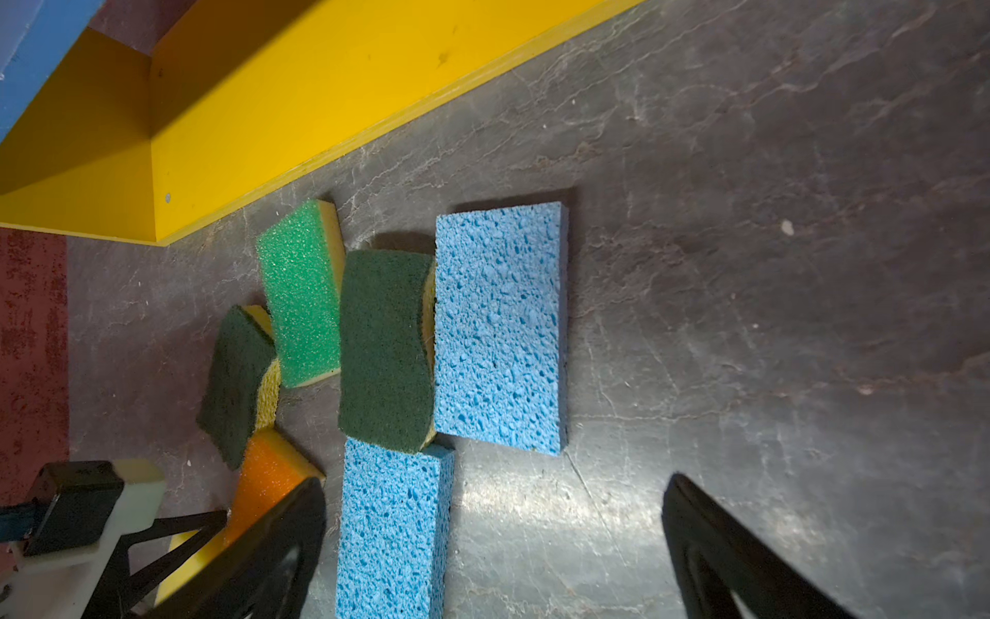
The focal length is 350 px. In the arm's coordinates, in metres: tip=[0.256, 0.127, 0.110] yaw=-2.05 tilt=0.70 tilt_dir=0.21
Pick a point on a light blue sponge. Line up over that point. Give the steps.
Light blue sponge: at (393, 531)
Where the gripper would land: (573, 414)
Gap right in the image ≈ -0.108 m
Gap up in the image ≈ -0.076 m
Image right, in the arm's axes = (cos(yaw), sin(yaw)) = (cos(-2.05), sin(-2.05)) = (-0.461, -0.887)
Image up, in the arm's axes = (-sin(yaw), cos(yaw)) = (0.887, -0.461)
Move = gap right × image right + gap up × image up = -0.108 × (-0.461, -0.887) + (-0.076) × (0.887, -0.461) = (-0.018, 0.131) m
New position = tip + move = (0.256, 0.127) + (-0.018, 0.131) = (0.238, 0.258) m
Length of the move = √((-0.018)² + 0.131²) = 0.132 m
Lined up to begin with (within 0.02 m)? 0.132 ≥ 0.02, so no
